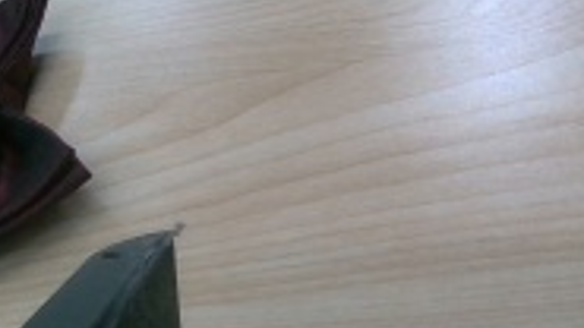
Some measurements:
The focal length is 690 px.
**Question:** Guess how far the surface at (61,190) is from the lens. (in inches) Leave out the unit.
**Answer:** 7.3

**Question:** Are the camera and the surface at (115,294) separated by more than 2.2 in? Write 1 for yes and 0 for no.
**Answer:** 1

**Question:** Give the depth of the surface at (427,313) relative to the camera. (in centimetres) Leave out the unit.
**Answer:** 14.3

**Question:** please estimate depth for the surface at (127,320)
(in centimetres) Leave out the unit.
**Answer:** 8.2

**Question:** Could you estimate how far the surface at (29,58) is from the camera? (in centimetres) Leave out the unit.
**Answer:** 25.1

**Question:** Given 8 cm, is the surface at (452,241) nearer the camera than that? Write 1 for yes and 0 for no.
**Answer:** 0

